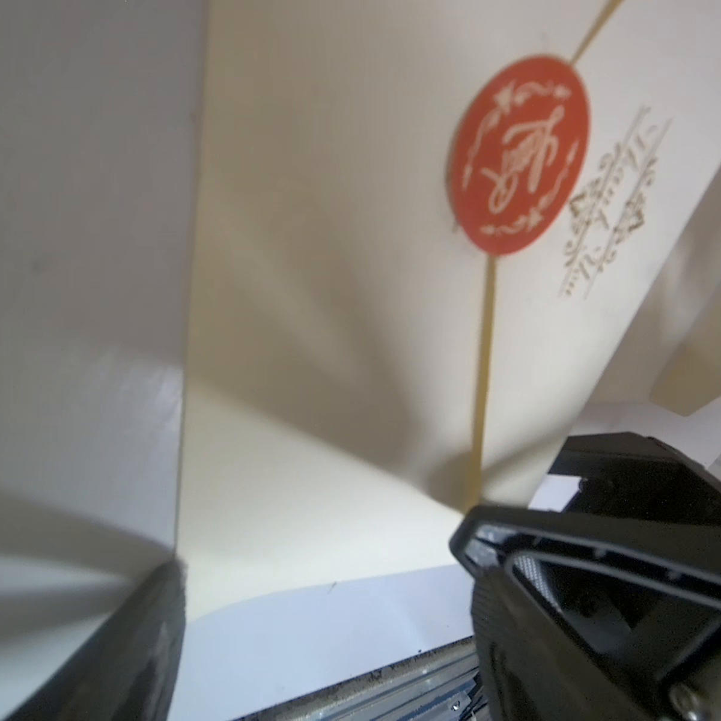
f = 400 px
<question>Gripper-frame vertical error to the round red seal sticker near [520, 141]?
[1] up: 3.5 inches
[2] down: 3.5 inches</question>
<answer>[1] up: 3.5 inches</answer>
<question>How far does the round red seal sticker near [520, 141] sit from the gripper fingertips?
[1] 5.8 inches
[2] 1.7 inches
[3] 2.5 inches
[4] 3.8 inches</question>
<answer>[4] 3.8 inches</answer>
